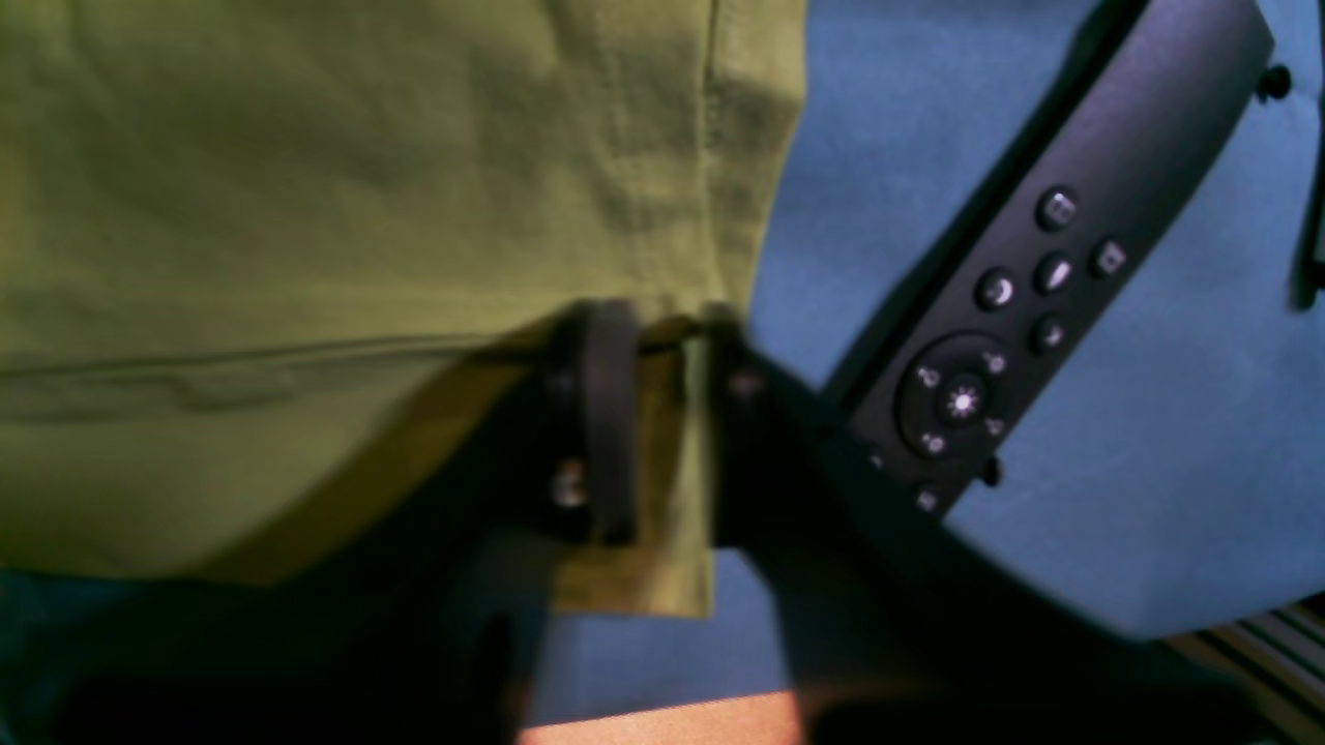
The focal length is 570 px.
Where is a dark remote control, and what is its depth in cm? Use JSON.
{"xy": [968, 339], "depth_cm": 12.6}
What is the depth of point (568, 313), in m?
0.103
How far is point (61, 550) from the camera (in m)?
0.109
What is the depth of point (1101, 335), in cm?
14.5
